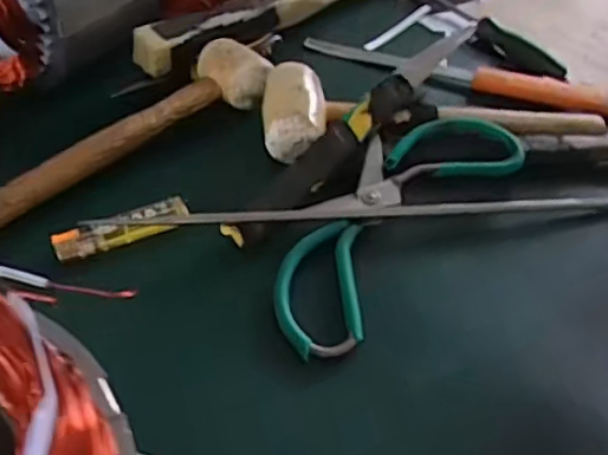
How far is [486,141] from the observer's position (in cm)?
48.8

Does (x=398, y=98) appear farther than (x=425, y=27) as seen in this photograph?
No

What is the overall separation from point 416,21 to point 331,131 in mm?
248

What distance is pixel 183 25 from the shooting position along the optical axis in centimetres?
52.8

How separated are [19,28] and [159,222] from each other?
173 mm

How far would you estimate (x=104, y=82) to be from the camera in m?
0.521

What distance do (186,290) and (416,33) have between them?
0.370 meters

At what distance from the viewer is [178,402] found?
39.6 cm

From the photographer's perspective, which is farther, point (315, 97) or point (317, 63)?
point (317, 63)

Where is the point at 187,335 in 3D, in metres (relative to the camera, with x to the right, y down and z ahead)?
(-0.071, 0.065, 0.409)

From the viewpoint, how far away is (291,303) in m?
0.405

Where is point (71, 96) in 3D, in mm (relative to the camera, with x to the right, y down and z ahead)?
(-179, -101, 522)

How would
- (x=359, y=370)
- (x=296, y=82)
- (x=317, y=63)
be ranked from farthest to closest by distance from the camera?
(x=317, y=63), (x=296, y=82), (x=359, y=370)

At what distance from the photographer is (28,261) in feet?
1.363

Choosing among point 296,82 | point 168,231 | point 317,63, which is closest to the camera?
point 168,231

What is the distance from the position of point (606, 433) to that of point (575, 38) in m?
0.445

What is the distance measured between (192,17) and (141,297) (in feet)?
0.787

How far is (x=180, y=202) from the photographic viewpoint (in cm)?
45.0

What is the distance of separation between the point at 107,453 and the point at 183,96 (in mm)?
366

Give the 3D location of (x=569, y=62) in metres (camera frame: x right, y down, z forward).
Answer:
(0.256, -0.159, 0.651)

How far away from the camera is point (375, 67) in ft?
1.995

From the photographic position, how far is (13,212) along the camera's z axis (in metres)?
0.428

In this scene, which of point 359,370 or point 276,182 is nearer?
point 359,370
